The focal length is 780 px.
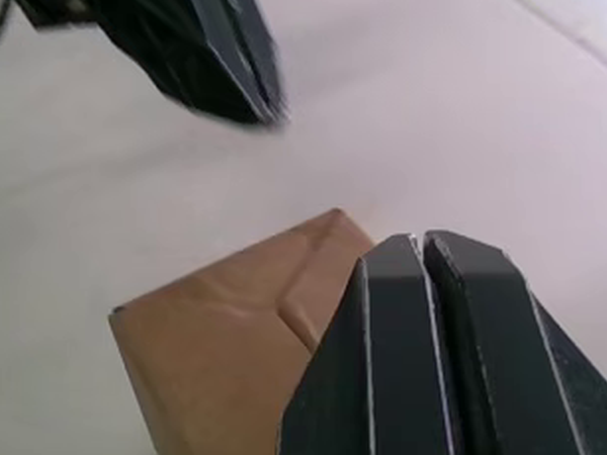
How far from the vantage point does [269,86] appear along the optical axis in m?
0.187

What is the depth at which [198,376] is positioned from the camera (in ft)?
0.506

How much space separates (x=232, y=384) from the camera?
0.152 metres

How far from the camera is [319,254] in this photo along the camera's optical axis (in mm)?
170

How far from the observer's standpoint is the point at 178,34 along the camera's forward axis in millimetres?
184

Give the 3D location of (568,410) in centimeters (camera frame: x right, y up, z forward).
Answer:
(2.2, -1.5, 6.3)

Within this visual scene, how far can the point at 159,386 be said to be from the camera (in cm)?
15.5

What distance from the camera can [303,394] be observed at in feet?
0.224

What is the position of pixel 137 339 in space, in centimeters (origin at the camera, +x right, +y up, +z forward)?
(-3.4, -2.3, 16.2)

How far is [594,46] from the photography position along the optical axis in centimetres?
37.3

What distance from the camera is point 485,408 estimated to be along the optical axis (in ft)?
0.207

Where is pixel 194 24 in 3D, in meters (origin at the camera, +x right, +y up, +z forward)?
(-0.025, 0.047, 0.183)
